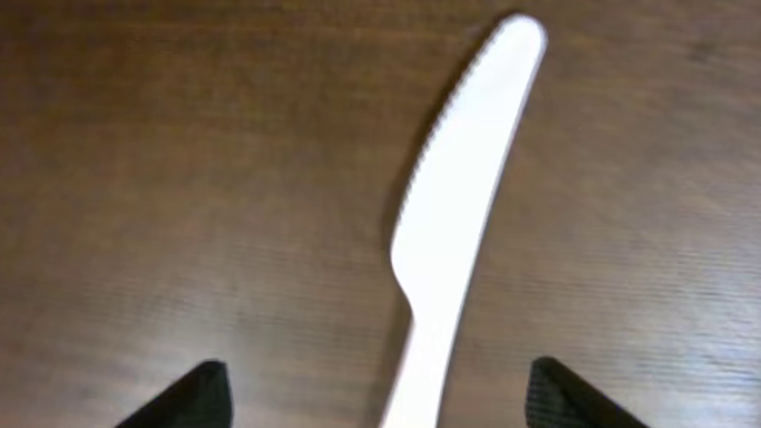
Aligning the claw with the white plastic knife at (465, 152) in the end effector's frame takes 0.022 m right and 0.028 m up.
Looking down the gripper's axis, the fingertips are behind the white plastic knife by 0.052 m.
